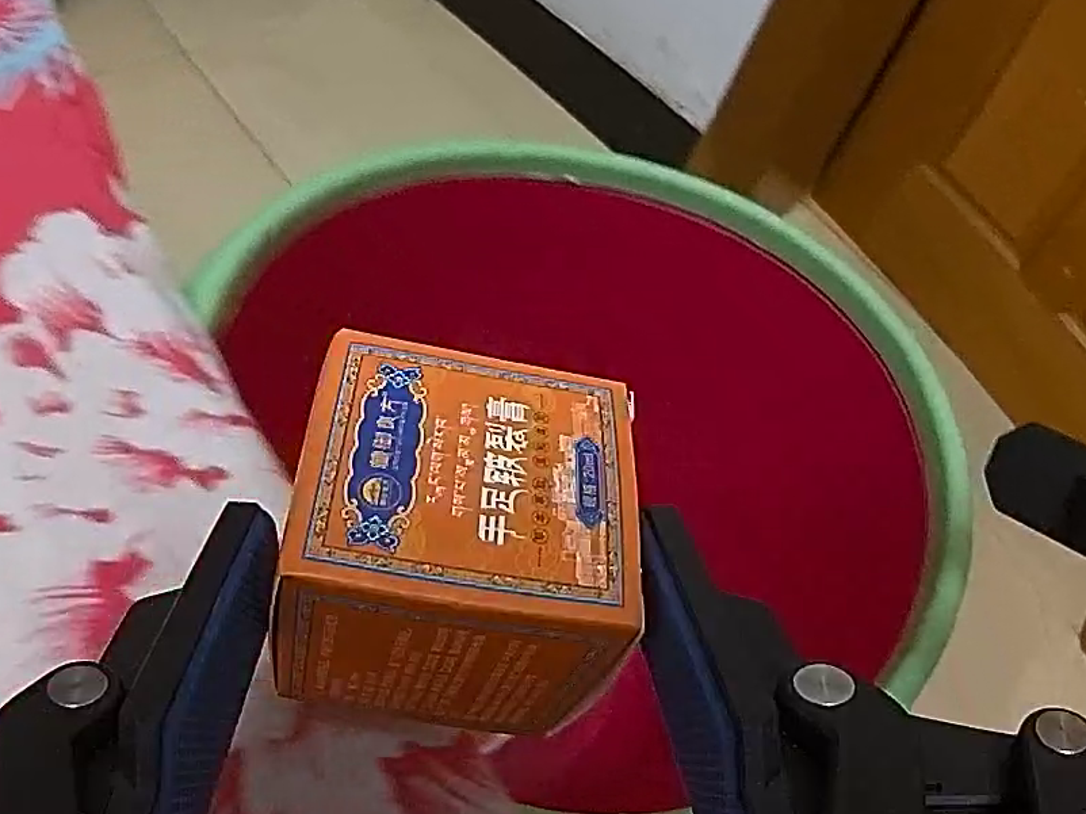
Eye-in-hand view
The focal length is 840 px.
> What's the actual width across the orange carton?
4.6 centimeters.
> How far into the scene is the orange carton, counting from the camera?
10.1 centimeters.
